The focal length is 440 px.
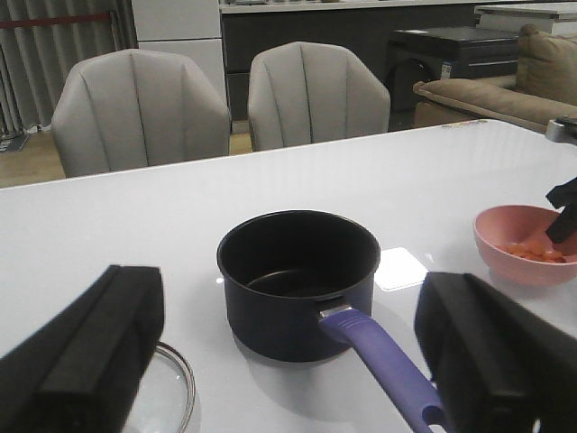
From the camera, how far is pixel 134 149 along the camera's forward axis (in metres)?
1.331

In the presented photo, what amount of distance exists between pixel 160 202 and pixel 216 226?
142 mm

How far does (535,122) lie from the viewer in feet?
4.740

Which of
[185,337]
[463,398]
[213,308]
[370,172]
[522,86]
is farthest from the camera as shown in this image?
[522,86]

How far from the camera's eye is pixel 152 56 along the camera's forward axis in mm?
1323

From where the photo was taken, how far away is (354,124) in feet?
4.811

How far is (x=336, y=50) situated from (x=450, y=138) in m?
0.583

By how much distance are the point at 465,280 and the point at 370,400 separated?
339 mm

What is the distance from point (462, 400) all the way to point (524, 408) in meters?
0.012

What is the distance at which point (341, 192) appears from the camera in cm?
78.6

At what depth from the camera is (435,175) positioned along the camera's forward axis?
2.777 ft

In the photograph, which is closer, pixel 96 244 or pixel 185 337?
pixel 185 337

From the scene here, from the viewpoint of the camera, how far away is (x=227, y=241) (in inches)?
18.93

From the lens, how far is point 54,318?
0.085m

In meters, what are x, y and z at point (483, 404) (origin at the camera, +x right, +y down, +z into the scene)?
(0.032, 0.035, 0.075)

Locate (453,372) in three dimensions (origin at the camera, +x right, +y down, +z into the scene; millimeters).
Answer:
(32, 34, 87)

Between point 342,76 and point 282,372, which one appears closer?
point 282,372

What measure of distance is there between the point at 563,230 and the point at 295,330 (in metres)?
0.362

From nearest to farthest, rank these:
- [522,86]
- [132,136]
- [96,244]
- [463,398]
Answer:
[463,398] → [96,244] → [132,136] → [522,86]

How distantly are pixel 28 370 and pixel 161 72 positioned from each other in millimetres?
1345

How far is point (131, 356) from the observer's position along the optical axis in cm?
8.7

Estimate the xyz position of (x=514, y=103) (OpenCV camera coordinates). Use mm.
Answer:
(778, -322, 1542)
